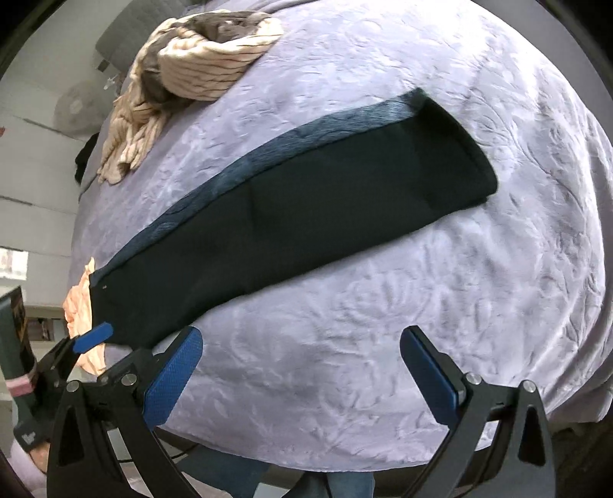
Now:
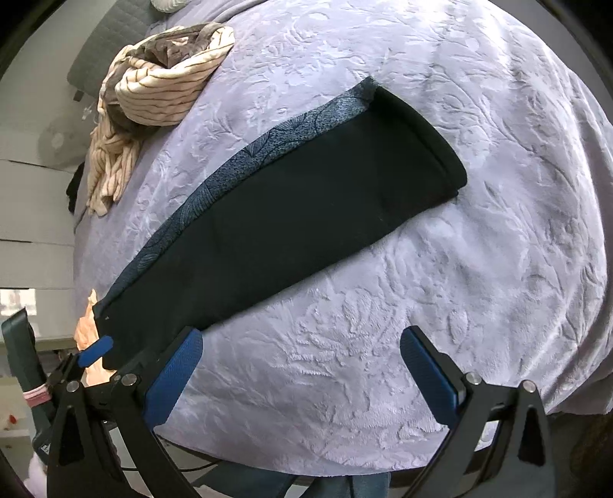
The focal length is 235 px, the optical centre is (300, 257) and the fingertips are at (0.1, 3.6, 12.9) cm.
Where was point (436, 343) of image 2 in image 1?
[464, 328]
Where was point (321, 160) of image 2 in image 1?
[371, 152]
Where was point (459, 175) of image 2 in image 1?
[493, 184]
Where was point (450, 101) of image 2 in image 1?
[485, 121]
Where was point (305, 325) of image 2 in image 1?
[344, 301]
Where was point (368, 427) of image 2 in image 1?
[389, 414]
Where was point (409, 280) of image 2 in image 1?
[444, 268]
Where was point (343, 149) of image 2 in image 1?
[392, 145]
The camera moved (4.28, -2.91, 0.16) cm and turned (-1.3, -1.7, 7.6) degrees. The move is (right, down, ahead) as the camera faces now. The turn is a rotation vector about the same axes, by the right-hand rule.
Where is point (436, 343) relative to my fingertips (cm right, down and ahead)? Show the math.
Same point in image 1: (464, 328)
Lens distortion: too large to triangulate
Depth by eye ≈ 15.0 cm
Right of the camera ≈ 10.6 cm
Down from the camera ≈ 6.6 cm
From the fingertips = (right, down, depth) − fingertips = (10.6, 6.6, 15.0) − (0.1, 3.6, 12.9) = (10.5, 3.0, 2.1) cm
Between the fingers? no
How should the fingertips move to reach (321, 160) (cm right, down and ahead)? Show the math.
Same point in image 1: (371, 152)
Lens distortion: too large to triangulate
Depth by eye ≈ 20.2 cm
Right of the camera ≈ 1.9 cm
Down from the camera ≈ -8.9 cm
From the fingertips = (right, down, depth) − fingertips = (1.9, -8.9, 20.2) − (0.1, 3.6, 12.9) = (1.8, -12.5, 7.3) cm
Between the fingers? no
